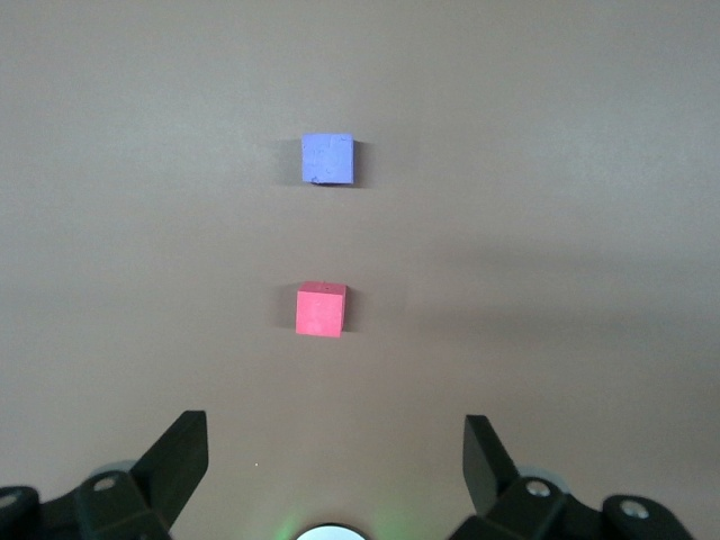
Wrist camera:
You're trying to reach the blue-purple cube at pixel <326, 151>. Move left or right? left
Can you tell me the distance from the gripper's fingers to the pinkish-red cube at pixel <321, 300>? 41.3 cm
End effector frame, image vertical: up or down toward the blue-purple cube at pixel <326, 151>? up
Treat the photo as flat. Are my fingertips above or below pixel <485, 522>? above
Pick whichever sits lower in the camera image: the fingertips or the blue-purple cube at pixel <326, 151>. the fingertips
